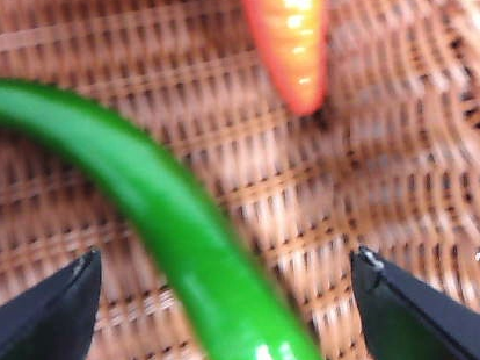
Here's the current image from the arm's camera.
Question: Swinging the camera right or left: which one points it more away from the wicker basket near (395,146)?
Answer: left

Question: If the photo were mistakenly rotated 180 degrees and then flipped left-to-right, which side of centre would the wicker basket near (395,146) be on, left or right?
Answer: right

